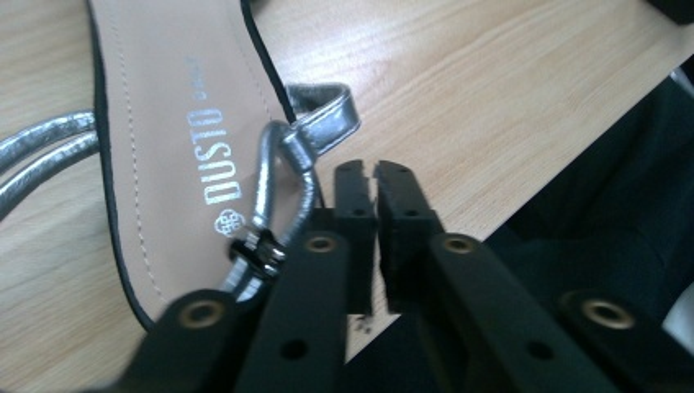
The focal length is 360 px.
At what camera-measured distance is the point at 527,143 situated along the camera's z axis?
0.198m

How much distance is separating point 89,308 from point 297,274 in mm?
96

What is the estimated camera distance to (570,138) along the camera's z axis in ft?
0.689

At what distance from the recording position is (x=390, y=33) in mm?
179

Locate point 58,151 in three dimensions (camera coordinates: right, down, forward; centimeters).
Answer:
(-10.1, -1.6, 12.3)

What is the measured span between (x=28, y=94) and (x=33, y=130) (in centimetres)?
1.3

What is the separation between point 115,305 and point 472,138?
0.173m

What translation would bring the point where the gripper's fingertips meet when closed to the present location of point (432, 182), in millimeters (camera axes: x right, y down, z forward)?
(32, -9, 61)

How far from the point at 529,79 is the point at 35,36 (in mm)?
233

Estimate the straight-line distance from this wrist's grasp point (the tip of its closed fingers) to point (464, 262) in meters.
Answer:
0.045

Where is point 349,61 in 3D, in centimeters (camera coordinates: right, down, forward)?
(0.1, -6.4, 16.8)

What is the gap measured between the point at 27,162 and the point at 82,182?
0.017 m

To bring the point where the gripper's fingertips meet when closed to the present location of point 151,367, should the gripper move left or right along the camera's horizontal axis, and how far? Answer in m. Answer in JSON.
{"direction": "left", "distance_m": 0.037}

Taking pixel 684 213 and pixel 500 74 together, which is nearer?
pixel 500 74

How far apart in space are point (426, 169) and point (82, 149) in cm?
14.1

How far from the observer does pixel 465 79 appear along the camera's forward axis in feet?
0.625

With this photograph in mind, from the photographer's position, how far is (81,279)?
0.393 ft

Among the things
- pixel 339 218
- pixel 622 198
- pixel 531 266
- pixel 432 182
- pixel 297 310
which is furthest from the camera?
pixel 622 198

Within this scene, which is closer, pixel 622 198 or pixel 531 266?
pixel 531 266

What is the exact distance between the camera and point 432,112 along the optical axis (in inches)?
7.08

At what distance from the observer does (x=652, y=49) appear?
0.254m

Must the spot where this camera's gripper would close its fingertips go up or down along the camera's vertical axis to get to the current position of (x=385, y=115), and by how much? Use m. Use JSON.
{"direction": "up", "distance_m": 0.041}

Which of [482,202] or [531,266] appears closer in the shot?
[482,202]

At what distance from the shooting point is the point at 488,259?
0.231 ft

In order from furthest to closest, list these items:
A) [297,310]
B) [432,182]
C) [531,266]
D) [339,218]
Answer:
[531,266] > [432,182] > [339,218] > [297,310]

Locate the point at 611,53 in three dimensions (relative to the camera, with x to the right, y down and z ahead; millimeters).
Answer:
(179, -97, 238)

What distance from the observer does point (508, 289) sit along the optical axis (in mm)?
62
